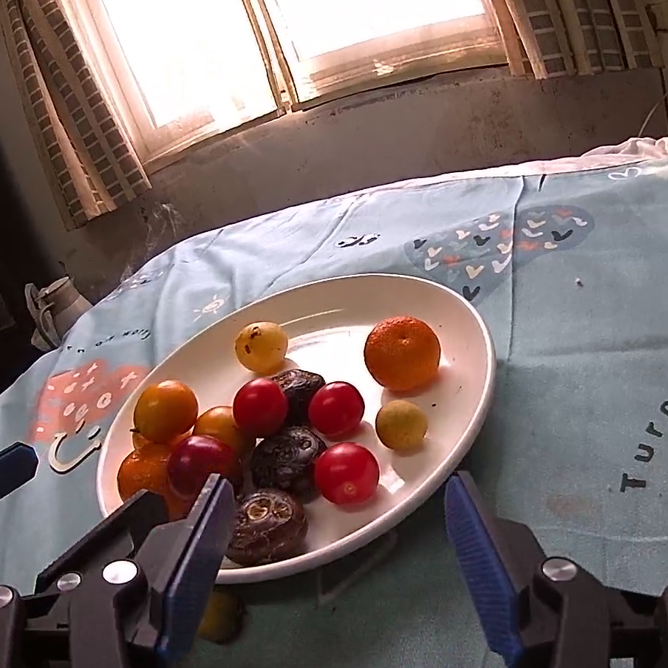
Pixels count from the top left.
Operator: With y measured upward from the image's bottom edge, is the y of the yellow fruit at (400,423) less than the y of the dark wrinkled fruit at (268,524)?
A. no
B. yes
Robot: A.
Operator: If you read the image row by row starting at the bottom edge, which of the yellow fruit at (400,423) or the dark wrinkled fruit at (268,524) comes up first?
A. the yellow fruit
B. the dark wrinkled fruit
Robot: B.
